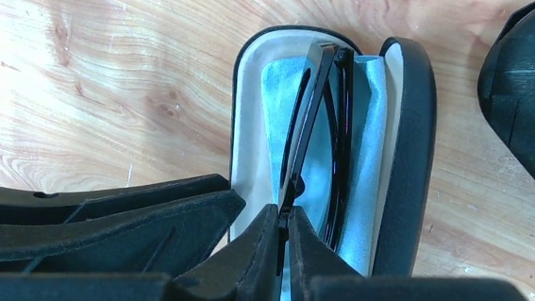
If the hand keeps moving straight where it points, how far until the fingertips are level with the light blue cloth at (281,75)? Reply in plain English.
Around 5.5 cm to go.
